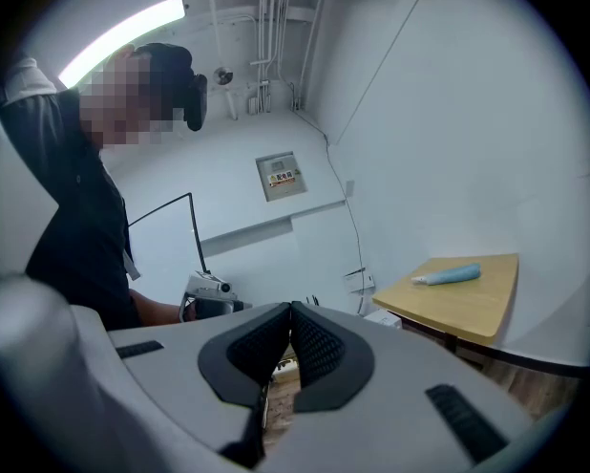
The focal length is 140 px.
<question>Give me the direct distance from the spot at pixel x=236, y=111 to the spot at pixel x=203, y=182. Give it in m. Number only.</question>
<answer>1.14</answer>
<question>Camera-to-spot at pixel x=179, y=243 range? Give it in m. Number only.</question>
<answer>0.84</answer>
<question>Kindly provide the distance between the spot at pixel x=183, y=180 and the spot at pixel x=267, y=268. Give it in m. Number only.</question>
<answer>1.44</answer>
